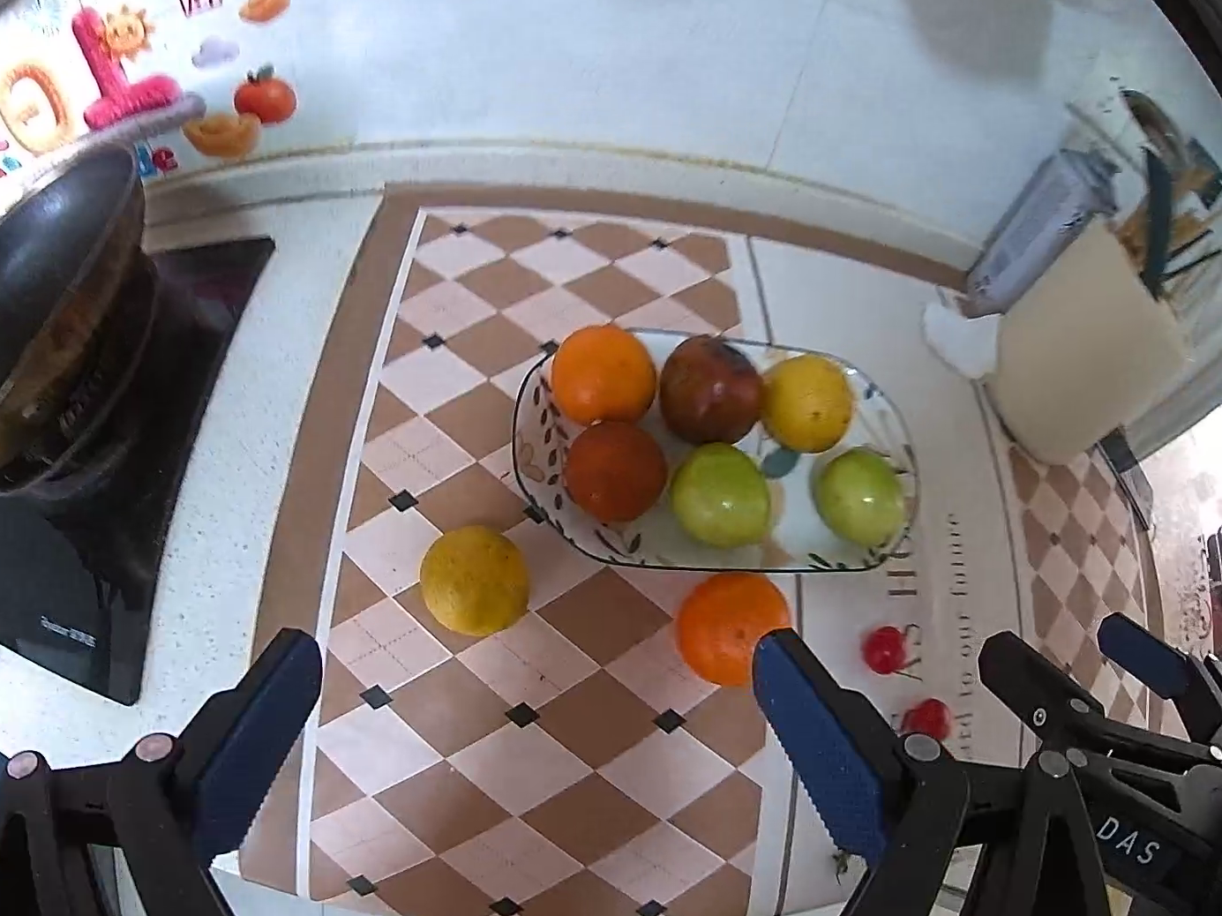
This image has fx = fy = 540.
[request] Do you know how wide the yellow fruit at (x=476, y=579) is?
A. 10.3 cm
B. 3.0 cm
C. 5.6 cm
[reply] C.
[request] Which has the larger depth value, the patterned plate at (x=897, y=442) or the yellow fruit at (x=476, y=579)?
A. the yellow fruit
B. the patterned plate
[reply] B.
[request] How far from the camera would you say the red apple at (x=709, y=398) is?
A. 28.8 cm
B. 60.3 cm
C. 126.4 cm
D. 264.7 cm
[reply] A.
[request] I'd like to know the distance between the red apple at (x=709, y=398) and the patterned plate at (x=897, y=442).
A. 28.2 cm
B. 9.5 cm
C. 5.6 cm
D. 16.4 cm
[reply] D.
